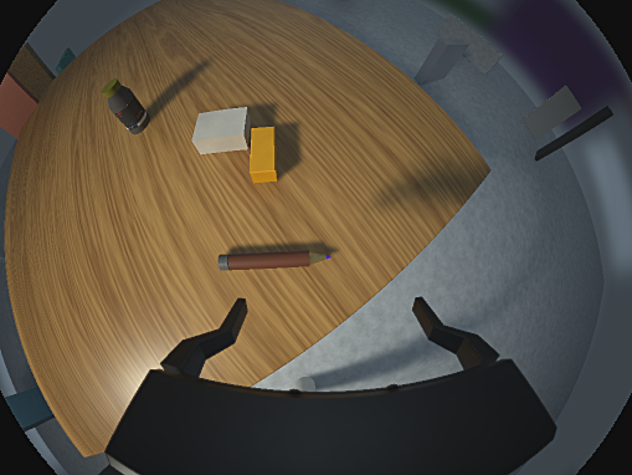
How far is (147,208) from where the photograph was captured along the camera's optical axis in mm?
239

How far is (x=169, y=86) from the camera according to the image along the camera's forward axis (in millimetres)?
281

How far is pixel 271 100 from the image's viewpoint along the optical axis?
290 mm

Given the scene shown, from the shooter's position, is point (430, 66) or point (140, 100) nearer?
point (140, 100)

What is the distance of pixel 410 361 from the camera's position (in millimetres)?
921

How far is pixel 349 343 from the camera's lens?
2.992 feet

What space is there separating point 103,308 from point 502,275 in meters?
1.800

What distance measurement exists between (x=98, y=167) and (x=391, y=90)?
55.7 centimetres

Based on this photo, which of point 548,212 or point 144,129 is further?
point 548,212

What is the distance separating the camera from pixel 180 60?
0.975 ft

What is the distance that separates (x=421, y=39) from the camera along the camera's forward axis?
1544mm

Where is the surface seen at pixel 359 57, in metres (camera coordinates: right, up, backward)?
(0.089, 0.369, -0.337)

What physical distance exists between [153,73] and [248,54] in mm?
223

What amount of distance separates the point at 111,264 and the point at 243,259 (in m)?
0.221

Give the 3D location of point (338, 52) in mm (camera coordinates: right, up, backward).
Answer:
(45, 377, -333)

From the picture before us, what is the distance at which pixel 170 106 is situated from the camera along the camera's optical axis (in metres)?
0.272

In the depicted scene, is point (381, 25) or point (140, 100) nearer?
point (140, 100)
